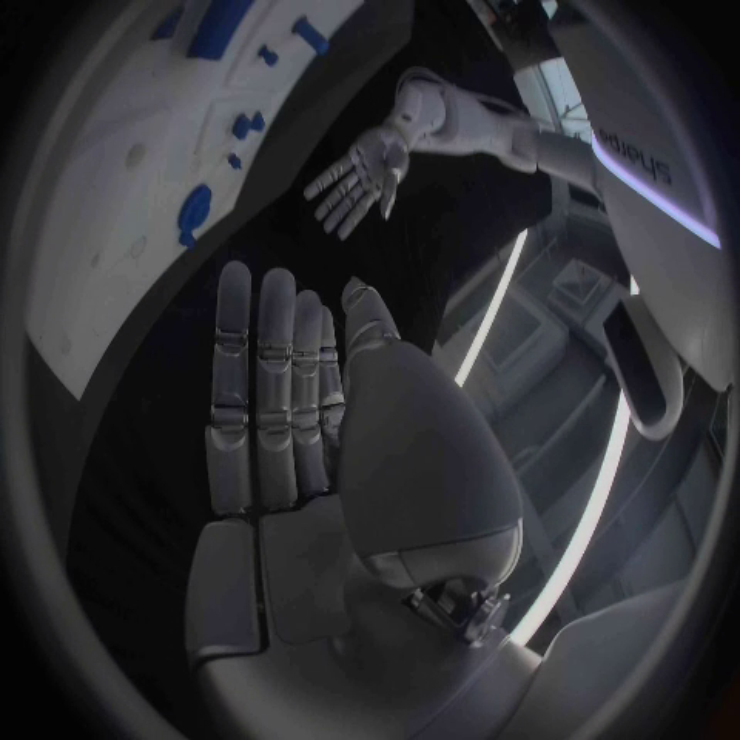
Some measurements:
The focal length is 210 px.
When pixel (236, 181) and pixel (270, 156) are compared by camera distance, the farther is pixel (270, 156).
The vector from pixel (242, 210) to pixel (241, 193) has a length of 8 cm.
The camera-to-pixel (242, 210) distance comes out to 38 cm.
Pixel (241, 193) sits 31 cm from the camera.
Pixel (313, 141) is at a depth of 44 cm.
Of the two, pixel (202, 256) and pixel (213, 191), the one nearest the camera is pixel (213, 191).
